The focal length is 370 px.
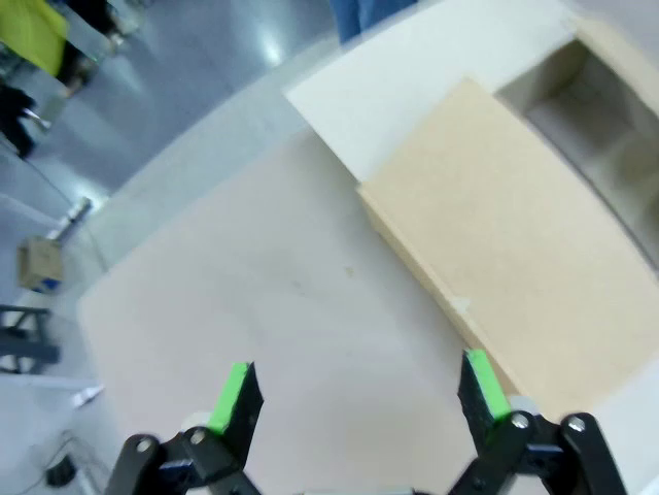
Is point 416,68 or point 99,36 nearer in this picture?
point 416,68

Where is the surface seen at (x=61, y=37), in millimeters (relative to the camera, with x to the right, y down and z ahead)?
(-1760, -1412, 1688)

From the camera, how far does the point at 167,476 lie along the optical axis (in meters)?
0.084

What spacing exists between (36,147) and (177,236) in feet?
8.410

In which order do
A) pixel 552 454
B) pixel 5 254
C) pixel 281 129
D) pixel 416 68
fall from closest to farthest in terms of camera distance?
pixel 552 454
pixel 416 68
pixel 281 129
pixel 5 254

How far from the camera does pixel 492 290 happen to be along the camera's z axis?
241 millimetres

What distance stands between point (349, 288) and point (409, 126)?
6.78 inches

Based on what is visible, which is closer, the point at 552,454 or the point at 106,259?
the point at 552,454

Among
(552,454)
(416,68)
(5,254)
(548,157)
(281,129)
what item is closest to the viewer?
(552,454)

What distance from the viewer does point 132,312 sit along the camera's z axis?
17.40 inches

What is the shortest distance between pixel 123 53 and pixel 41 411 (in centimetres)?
228.3

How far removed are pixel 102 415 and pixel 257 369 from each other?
1529 mm

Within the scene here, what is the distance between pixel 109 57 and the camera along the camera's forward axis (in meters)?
2.027

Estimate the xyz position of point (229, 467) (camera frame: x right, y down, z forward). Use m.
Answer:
(-0.025, 0.054, 0.081)

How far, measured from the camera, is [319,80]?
33.9 cm

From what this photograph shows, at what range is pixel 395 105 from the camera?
1.020 feet

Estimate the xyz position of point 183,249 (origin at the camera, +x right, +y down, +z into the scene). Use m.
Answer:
(-0.183, -0.005, 0.445)

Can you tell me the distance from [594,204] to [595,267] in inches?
1.62

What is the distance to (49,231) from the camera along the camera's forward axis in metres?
1.689

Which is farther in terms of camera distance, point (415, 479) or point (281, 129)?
point (281, 129)

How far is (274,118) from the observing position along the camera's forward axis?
4.979 ft

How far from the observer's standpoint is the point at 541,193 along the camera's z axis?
0.722ft

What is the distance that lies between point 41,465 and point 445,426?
2267mm
